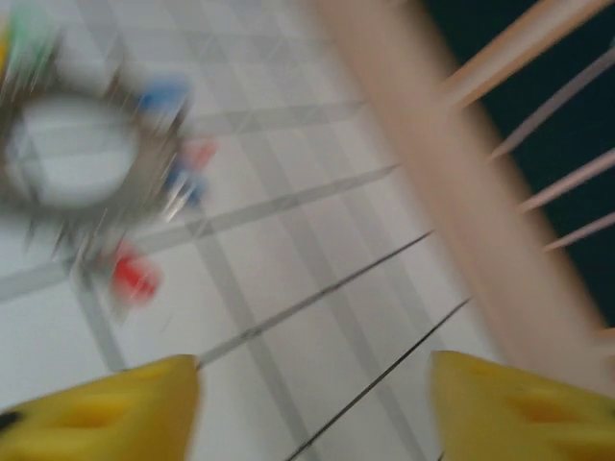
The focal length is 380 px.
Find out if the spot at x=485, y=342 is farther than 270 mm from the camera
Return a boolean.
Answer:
true
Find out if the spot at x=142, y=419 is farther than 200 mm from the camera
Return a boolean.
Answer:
false
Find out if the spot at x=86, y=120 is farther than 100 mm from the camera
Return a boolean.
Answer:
true
